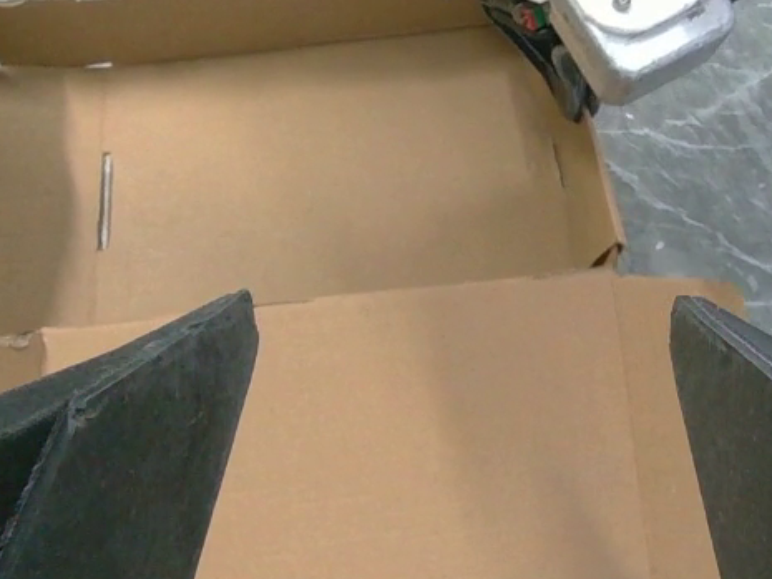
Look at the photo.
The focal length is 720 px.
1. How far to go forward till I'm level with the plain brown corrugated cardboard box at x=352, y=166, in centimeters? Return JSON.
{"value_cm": 20.9}
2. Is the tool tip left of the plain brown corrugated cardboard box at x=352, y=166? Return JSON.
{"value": false}
